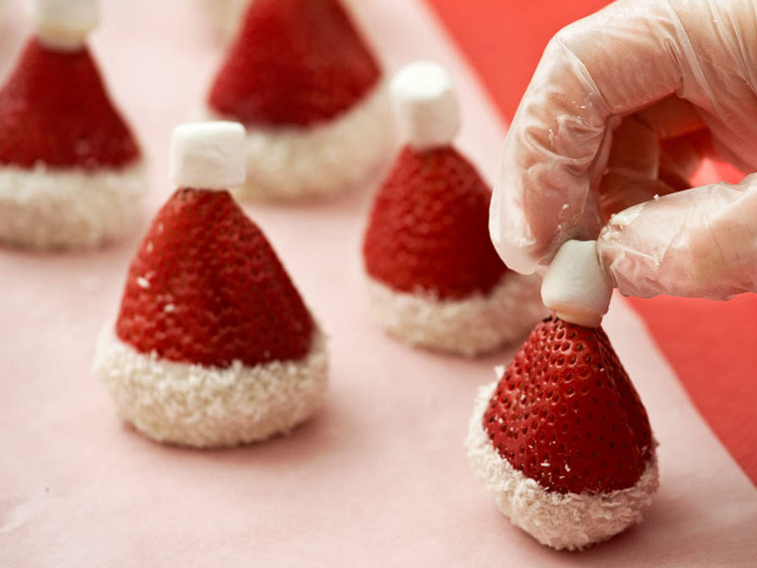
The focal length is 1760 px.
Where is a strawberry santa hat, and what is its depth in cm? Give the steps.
Location: (212, 313)
Edges: (197, 125), (218, 443)
Span in pixels = √((218 − 197)² + (443 − 125)²) = 319 px
Physical span ≈ 6.2 cm
Distance from the camera = focal length × physical span / span in pixels = 1760 × 6.2 / 319 = 34.2 cm
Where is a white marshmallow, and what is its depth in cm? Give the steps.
Location: (425, 105)
Edges: (415, 61), (435, 146)
Span in pixels = √((435 − 415)² + (146 − 61)²) = 87 px
Physical span ≈ 1.9 cm
Distance from the camera = focal length × physical span / span in pixels = 1760 × 1.9 / 87 = 38.4 cm
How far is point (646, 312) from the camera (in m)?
0.405
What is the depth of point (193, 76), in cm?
49.9
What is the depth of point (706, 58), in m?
0.310
